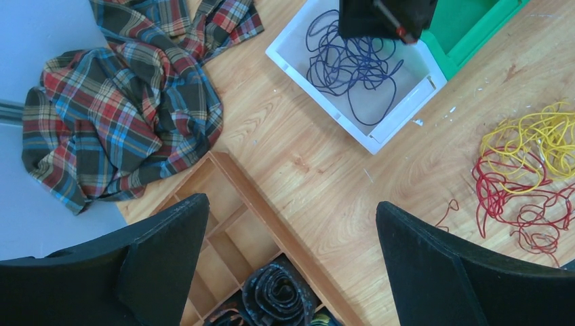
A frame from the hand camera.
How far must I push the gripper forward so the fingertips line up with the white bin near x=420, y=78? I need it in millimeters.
239 mm.
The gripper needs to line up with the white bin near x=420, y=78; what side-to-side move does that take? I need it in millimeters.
Right by 156 mm.
